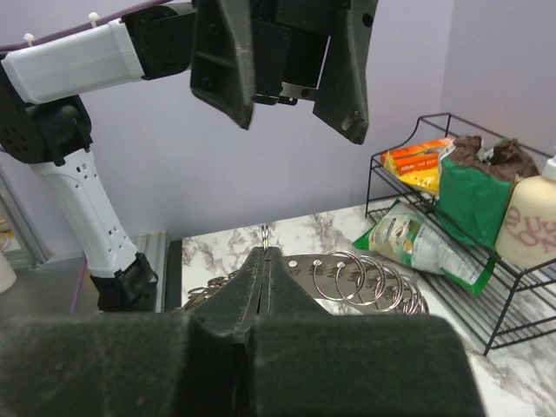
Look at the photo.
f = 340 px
Pick the farther one: the spot at pixel (109, 178) or the bottle near (526, 221). The spot at pixel (109, 178)
Does the spot at pixel (495, 160) lie farther from the camera than the spot at pixel (321, 116)? Write 1 for yes and 0 for no. 1
How far from the camera would you say the spot at pixel (331, 321) is? (Unit: millimetres) 33 millimetres
whether the spot at pixel (175, 175) is farther from the viewer than the spot at pixel (221, 33)
Write 1 for yes and 0 for no. 1
